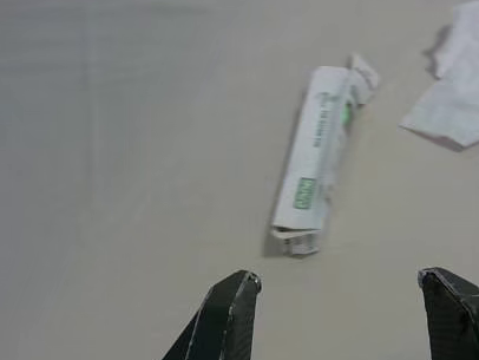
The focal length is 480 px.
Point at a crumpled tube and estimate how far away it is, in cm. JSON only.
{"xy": [321, 158], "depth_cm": 30.1}
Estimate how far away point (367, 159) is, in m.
0.325
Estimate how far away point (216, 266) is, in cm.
30.7
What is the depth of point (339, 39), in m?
0.401
